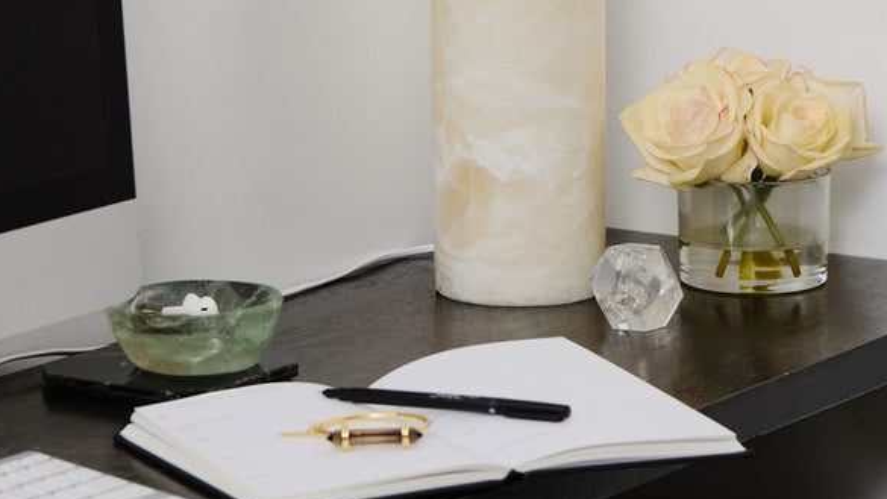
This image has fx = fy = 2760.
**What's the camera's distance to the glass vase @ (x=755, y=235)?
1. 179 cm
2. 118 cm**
1

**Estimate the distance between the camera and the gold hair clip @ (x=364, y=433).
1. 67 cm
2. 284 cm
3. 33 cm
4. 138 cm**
4

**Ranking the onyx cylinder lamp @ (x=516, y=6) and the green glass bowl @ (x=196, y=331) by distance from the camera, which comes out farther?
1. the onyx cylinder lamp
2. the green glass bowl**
1

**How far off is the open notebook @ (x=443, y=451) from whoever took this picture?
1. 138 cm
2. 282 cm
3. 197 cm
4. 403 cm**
1

